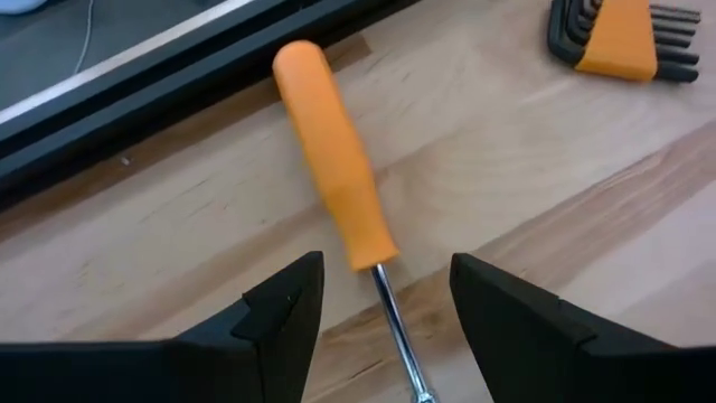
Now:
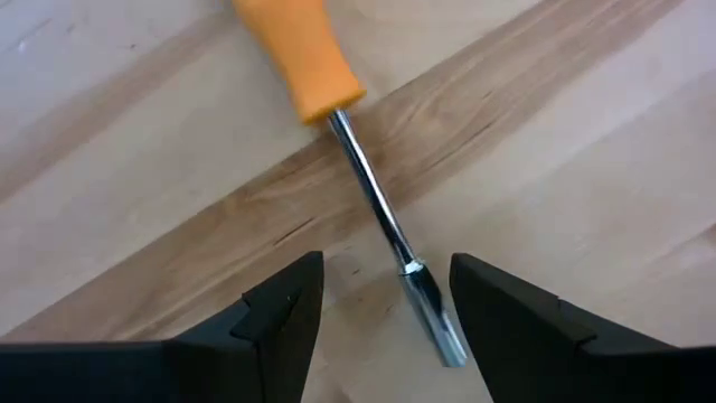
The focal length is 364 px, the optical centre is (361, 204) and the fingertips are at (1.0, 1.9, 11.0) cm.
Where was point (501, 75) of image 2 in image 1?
[536, 254]
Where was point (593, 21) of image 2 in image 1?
[610, 215]
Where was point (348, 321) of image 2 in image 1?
out of view
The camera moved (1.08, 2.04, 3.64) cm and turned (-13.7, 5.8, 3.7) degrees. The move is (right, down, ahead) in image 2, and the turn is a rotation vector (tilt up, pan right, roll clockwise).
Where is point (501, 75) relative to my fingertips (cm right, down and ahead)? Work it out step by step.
In image 1: (536, 254)
Lens distortion: small
With the camera's turn undone = (536, 254) rotated by (13.7, -5.8, -3.7) degrees = (492, 156)
Parallax in y = 156 - 75 = 81 px
Pixels from centre = 156 - 204 = -48 px
Depth = (focal length × move down - pixels from centre × move ahead) / parallax = (364 × 2.04 - (-48) × 3.64) / 81 = (742.56 - (-174.72)) / 81 = 917.28 / 81 = 11.3 cm
Right of the camera = (x - centre x) × depth / focal length = (501 - 361) × 11.3 / 364 = 4.3 cm
Down from the camera = (y - centre y) × depth / focal length = (75 - 204) × 11.3 / 364 = -4.0 cm
Offset = (right, down, depth) - fingertips = (4.3, -4.0, 11.3) - (1.0, 1.9, 11.0) = (3.3, -5.9, 0.3) cm
Between the fingers? no
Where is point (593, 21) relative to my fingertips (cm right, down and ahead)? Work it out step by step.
In image 1: (610, 215)
Lens distortion: small
With the camera's turn undone = (610, 215) rotated by (13.7, -5.8, -3.7) degrees = (562, 114)
Parallax in y = 114 - 21 = 93 px
Pixels from centre = 114 - 204 = -90 px
Depth = (focal length × move down - pixels from centre × move ahead) / parallax = (364 × 2.04 - (-90) × 3.64) / 93 = (742.56 - (-327.6)) / 93 = 1070.16 / 93 = 11.5 cm
Right of the camera ≈ 7.5 cm
Down from the camera ≈ -5.9 cm
Offset = (right, down, depth) - fingertips = (7.5, -5.9, 11.5) - (1.0, 1.9, 11.0) = (6.5, -7.8, 0.5) cm
Between the fingers? no
